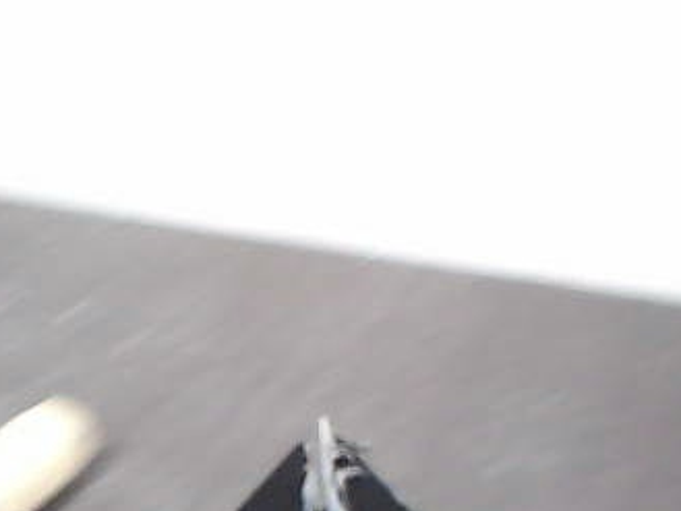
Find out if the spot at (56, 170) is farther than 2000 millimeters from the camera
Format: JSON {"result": false}
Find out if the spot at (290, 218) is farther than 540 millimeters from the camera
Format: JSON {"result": true}
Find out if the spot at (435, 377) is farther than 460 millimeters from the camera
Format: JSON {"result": true}
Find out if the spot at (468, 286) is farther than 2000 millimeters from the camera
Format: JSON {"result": false}
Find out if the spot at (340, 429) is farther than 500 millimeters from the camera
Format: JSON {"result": true}
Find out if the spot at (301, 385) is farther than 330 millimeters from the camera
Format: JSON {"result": true}
